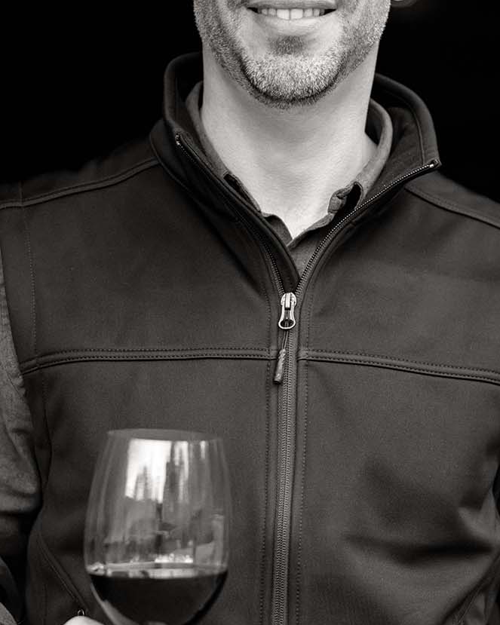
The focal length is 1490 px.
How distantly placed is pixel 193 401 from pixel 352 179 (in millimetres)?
425

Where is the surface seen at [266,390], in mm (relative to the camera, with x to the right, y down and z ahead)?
(20, 95, 1810)

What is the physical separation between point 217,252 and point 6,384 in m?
0.32

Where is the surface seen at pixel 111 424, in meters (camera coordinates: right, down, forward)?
(-0.17, 0.14, 1.83)

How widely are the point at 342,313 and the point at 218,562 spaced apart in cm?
59

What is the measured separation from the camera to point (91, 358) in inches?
73.4

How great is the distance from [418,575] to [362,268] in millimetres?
395

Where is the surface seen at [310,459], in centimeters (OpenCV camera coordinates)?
(7, 18, 180)

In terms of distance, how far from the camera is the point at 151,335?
1.88m

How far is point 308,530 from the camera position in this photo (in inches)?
70.1

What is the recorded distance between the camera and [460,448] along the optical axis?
6.05 ft

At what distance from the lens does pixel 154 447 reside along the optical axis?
4.36ft

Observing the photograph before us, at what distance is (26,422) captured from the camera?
191cm

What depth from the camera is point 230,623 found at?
1.76 meters

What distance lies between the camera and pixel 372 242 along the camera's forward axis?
196cm

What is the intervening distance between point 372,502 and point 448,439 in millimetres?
124

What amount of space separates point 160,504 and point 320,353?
1.80 feet

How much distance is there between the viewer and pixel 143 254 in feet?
6.42
